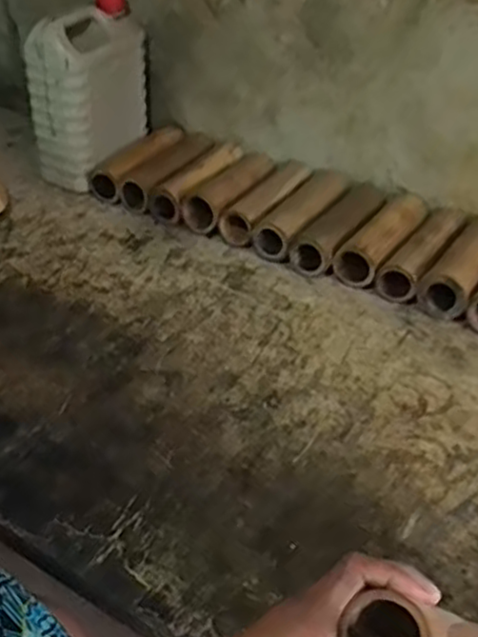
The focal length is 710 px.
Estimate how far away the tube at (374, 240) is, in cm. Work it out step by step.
Edges: (413, 194), (341, 282)
Real size: about 14.6 cm
Apparent size = sqrt((413 - 341)^2 + (282 - 194)^2) = 114 px
Distance from the camera = focal length * real size / apparent size = 710 * 14.6 / 114 = 90.9 cm
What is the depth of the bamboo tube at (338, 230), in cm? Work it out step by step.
Edges: (370, 183), (298, 270)
Real size: about 14.8 cm
Apparent size = sqrt((370 - 298)^2 + (270 - 183)^2) = 113 px
Distance from the camera = focal length * real size / apparent size = 710 * 14.8 / 113 = 93.0 cm
